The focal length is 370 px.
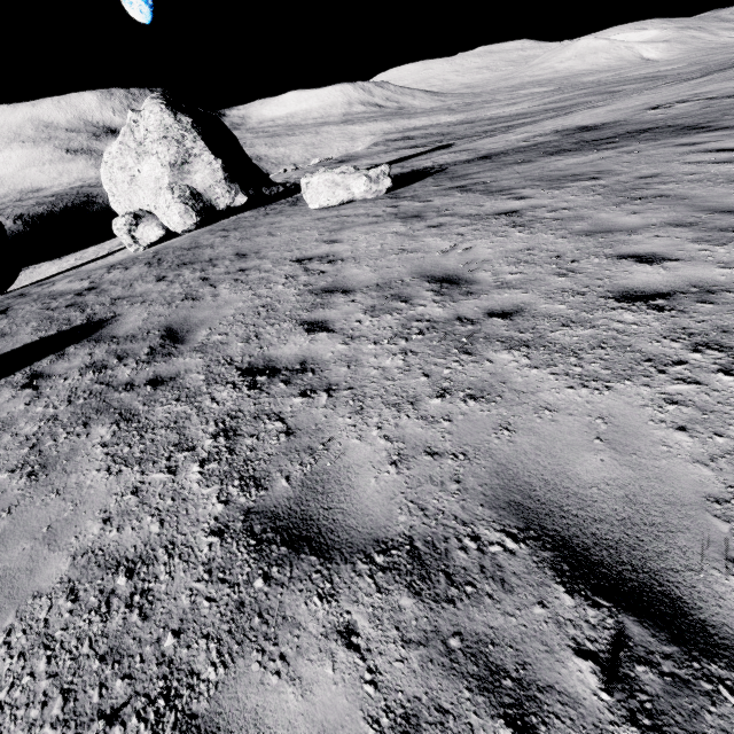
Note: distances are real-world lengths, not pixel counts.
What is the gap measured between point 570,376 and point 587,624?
1856 mm

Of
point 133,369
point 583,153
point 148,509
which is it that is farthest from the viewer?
point 583,153

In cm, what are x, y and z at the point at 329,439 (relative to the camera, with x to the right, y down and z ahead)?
(-31, 60, 300)

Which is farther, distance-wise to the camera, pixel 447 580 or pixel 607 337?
pixel 607 337

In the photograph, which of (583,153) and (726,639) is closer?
(726,639)

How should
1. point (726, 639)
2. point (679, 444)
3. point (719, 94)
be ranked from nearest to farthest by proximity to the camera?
point (726, 639) → point (679, 444) → point (719, 94)

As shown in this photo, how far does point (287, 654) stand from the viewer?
1.82m

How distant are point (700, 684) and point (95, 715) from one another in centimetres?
268

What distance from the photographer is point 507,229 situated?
6344 mm

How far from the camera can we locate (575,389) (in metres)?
2.89

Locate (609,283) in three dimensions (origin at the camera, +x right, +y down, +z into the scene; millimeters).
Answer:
(2721, -933, 4117)

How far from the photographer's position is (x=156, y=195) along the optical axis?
1681 centimetres

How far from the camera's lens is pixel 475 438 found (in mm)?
2693

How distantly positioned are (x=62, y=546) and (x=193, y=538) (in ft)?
3.47

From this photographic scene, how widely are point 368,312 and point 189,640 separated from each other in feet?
12.2

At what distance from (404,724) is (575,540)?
120cm

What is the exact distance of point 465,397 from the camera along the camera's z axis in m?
3.08

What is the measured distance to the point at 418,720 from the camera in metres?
1.53

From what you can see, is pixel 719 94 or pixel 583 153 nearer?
pixel 583 153

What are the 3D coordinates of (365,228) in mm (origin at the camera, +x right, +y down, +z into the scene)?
(-40, -3239, 8602)

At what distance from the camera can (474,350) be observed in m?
3.61

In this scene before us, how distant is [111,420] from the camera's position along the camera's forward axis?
156 inches

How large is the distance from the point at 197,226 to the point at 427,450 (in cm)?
1819
